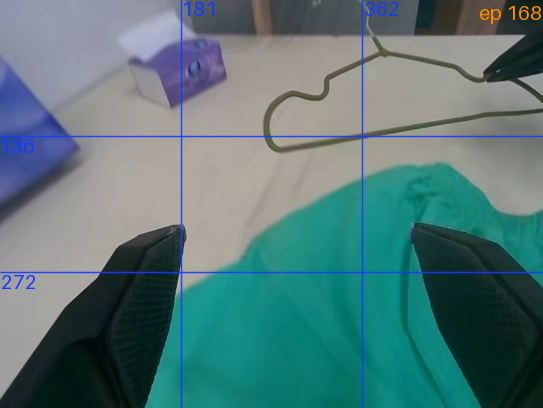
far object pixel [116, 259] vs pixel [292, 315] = pixel [292, 315]
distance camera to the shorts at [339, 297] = 9.0 in
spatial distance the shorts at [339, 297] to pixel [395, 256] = 2.0 in
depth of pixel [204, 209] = 13.2 in
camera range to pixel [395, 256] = 9.4 in
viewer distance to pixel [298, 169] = 14.2 in
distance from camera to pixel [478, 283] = 2.8 in
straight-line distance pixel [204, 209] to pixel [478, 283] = 11.3 in
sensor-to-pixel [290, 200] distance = 12.9 in
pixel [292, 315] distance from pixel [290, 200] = 5.0 in
